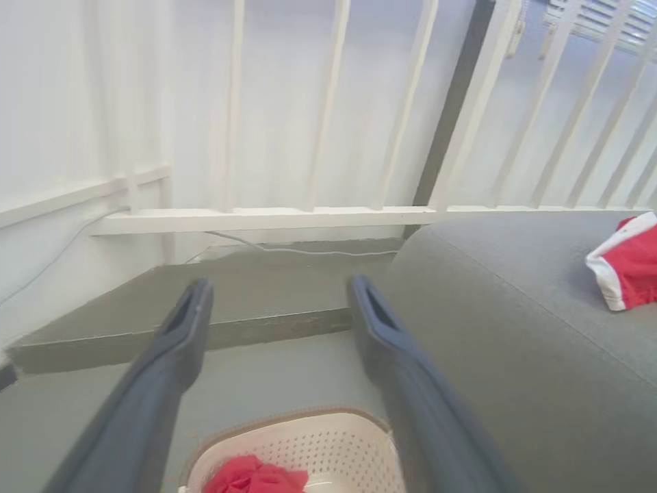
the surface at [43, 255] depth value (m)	0.562
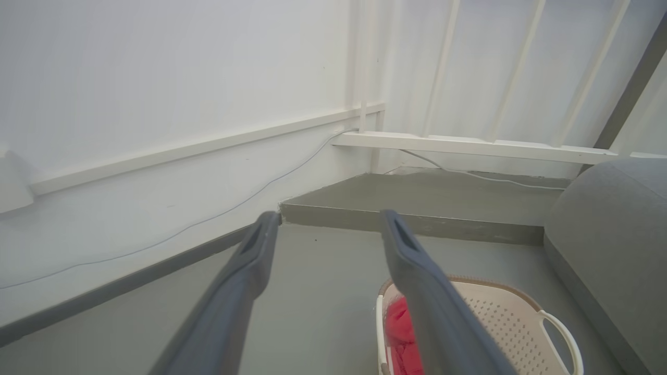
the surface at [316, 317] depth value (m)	0.602
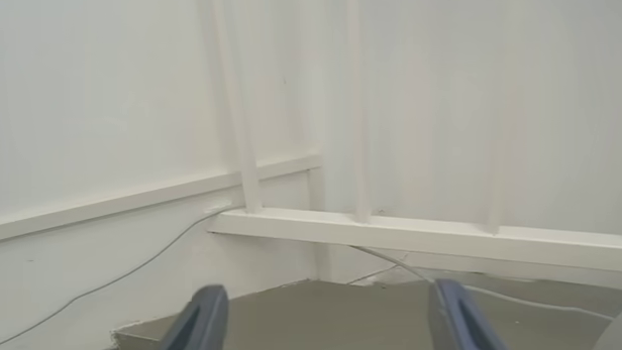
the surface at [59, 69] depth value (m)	0.774
